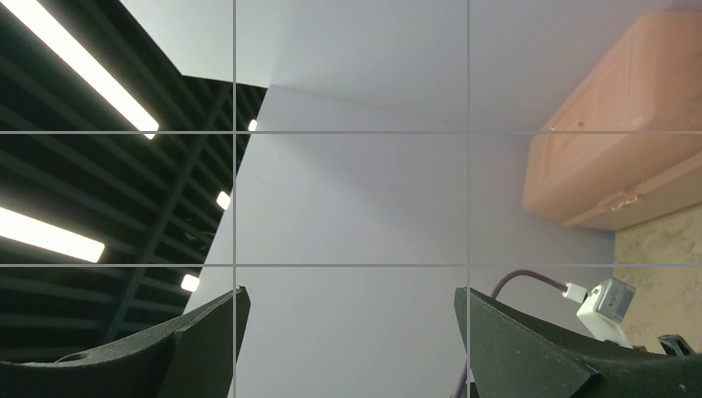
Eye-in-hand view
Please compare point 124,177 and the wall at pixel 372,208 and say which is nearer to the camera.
the wall at pixel 372,208
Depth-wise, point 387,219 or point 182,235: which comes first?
point 387,219
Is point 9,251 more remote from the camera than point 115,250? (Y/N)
N
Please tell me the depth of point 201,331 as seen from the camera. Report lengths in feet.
0.3ft
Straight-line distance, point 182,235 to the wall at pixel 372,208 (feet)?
9.9ft
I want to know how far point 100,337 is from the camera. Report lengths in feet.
9.1ft
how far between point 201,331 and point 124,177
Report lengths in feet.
10.2ft
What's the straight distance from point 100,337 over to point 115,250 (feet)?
2.3ft
